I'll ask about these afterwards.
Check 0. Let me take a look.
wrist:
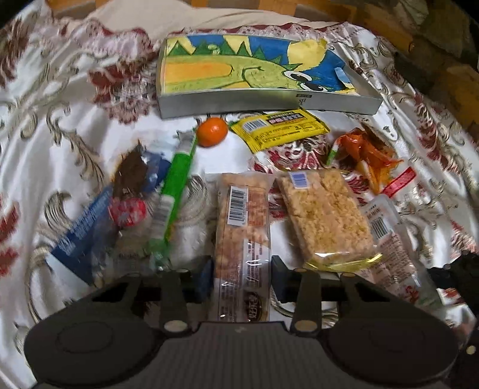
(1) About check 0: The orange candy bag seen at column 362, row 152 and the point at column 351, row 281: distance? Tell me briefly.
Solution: Approximately 18.5 cm.
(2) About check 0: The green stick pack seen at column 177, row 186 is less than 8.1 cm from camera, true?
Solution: no
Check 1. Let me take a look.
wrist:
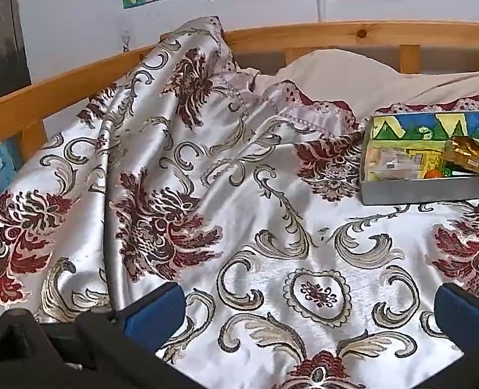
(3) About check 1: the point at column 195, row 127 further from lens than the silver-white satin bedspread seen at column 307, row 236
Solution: yes
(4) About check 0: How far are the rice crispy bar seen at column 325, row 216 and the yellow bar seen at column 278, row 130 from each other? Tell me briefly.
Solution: Best guess: 10.5 cm.
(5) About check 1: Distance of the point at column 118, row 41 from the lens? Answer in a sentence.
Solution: The depth is 104.2 cm.
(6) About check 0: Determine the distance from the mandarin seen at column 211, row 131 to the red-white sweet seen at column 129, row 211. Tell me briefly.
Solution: Around 11.2 cm.
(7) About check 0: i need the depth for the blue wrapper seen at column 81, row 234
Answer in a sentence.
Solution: It's about 13.2 cm away.
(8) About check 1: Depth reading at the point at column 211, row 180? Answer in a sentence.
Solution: The camera is 55.7 cm from the point at column 211, row 180.
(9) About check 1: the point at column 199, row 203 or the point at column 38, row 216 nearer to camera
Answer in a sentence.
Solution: The closer one is the point at column 38, row 216.
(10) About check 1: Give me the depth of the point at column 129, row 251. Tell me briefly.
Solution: About 36.6 cm from the camera.
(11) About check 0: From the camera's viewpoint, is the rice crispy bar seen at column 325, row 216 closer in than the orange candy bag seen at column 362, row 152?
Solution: yes
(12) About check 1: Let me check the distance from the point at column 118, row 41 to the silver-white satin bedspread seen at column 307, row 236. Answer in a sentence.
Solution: That's roughly 89.4 cm.
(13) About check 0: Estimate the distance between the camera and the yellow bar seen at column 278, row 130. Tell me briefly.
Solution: Somewhere near 22.8 cm.
